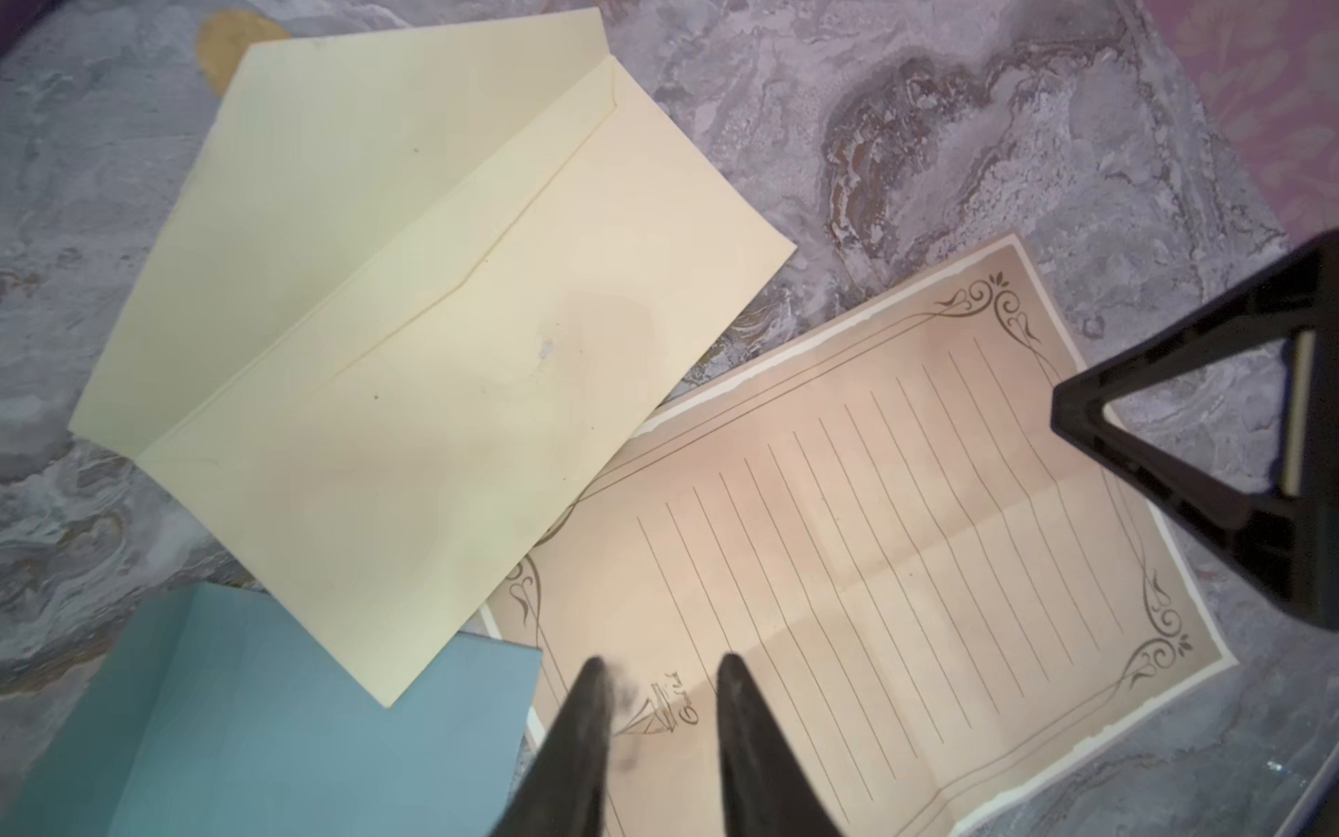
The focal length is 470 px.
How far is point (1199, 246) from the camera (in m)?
0.249
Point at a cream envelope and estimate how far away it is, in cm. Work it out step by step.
Pixel: (457, 254)
Edges: (198, 516), (608, 53)
Size in the image = sqrt((608 - 198)^2 + (516 - 53)^2) = 618 px
True size ≈ 22.2 cm
Depth = focal length * true size / size in the image = 470 * 22.2 / 618 = 16.9 cm
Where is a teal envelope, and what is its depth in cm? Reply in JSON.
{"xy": [220, 734], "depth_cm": 14.8}
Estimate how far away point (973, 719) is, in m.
0.193
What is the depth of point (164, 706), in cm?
14.6
